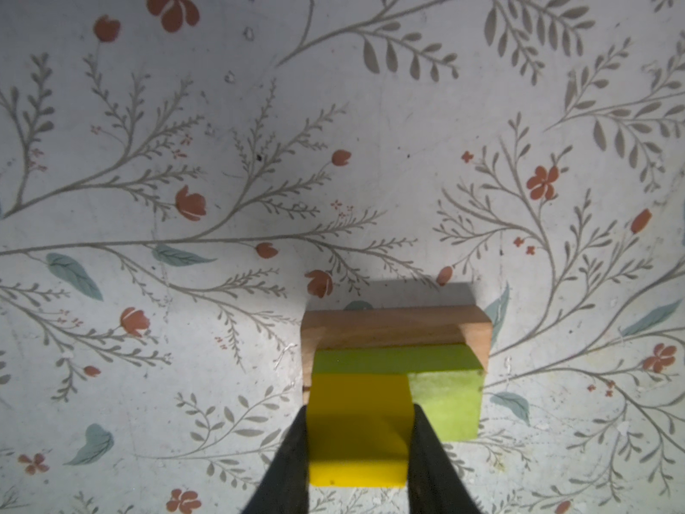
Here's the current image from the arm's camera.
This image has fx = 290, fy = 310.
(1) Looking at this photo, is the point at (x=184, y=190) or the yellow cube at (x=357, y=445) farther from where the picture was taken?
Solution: the point at (x=184, y=190)
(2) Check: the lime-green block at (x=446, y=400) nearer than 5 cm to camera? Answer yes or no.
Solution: no
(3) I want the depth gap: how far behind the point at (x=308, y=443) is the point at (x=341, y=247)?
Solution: approx. 3.3 cm
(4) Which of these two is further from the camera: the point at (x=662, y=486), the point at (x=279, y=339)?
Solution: the point at (x=662, y=486)
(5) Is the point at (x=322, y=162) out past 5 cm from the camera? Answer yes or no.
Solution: yes
